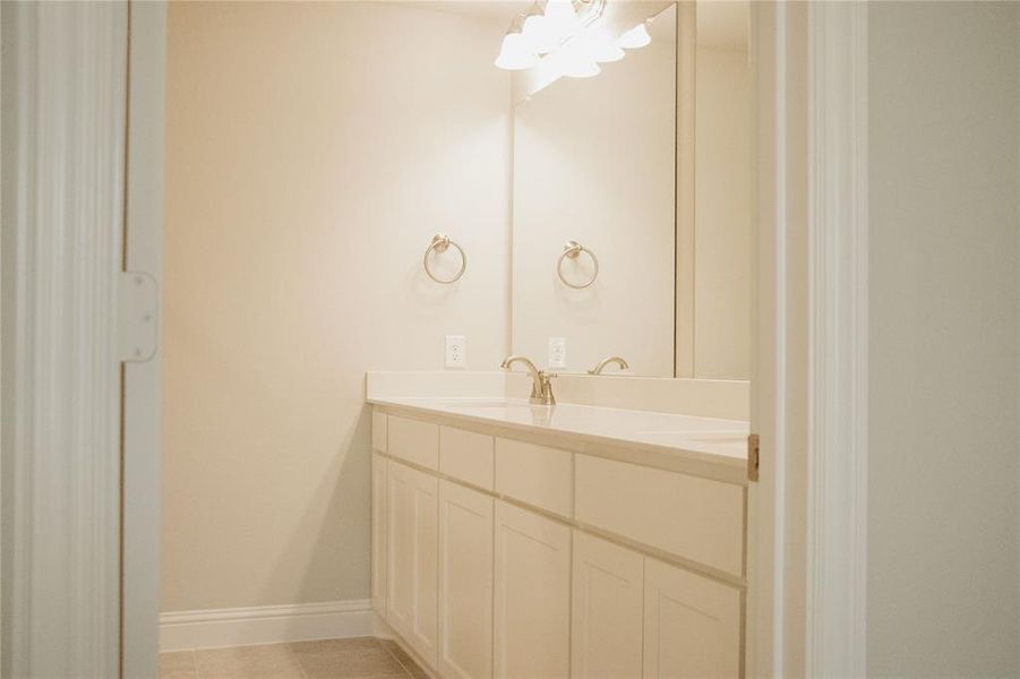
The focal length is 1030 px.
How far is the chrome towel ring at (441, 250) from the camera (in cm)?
374.0
